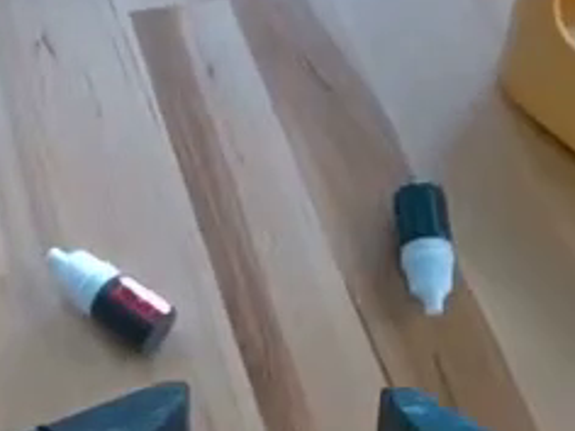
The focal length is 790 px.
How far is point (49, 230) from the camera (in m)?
0.288
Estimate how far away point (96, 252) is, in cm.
28.5
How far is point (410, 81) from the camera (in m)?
0.332
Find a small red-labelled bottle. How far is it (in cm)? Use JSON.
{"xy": [115, 300], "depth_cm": 26.0}
